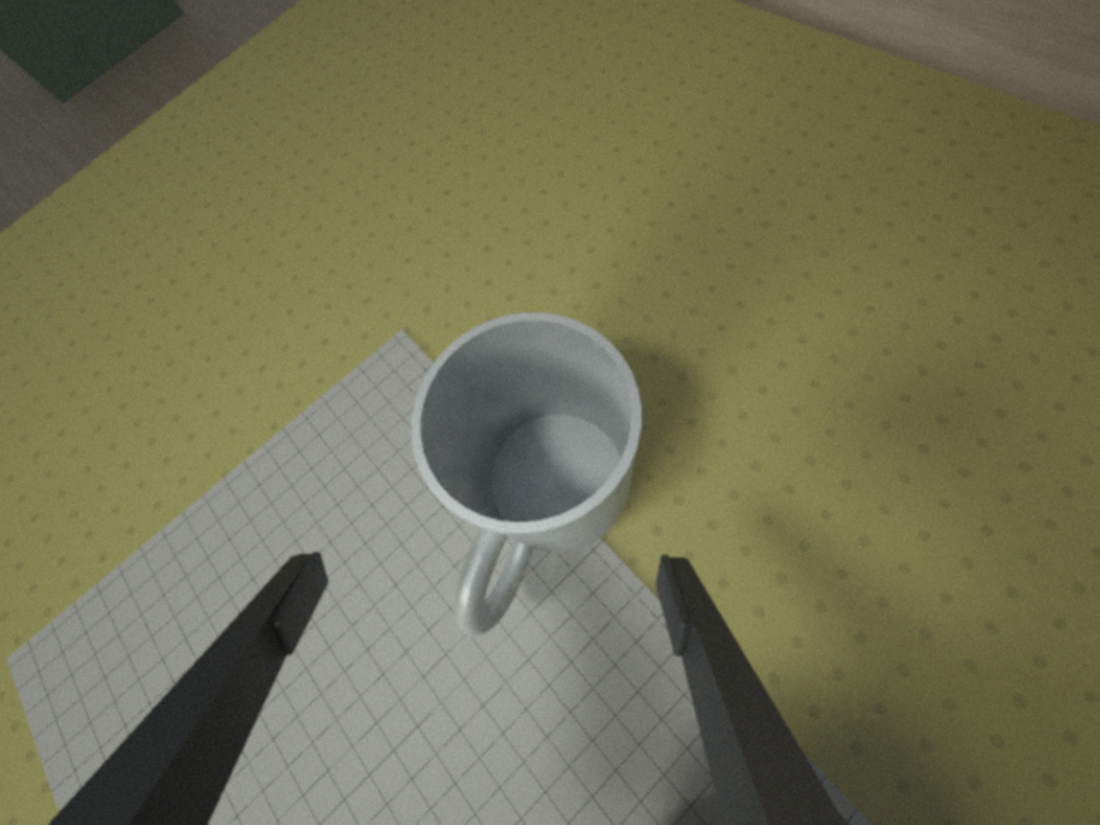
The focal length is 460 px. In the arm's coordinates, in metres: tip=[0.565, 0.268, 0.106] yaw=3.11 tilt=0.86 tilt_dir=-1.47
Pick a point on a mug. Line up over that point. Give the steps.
Mug: at (526, 446)
Going straight down, the gripper lands at: (556, 574)
Gap right in the picture ≈ -0.015 m
Gap up in the picture ≈ 0.066 m
Picture right, in the arm's axes = (cos(yaw), sin(yaw)) = (cos(3.11), sin(3.11)) = (-1.000, 0.032)
Picture up, in the arm's axes = (-sin(yaw), cos(yaw)) = (-0.032, -1.000)
Move = gap right × picture right + gap up × picture up = -0.015 × (-1.000, 0.032) + 0.066 × (-0.032, -1.000) = (0.013, -0.066) m
Goal = tip + move = (0.565, 0.268) + (0.013, -0.066) = (0.578, 0.202) m
Distance to move = √(0.013² + (-0.066)²) = 0.067 m
Lined up before the move (within 0.02 m)? 0.067 ≥ 0.02, so no
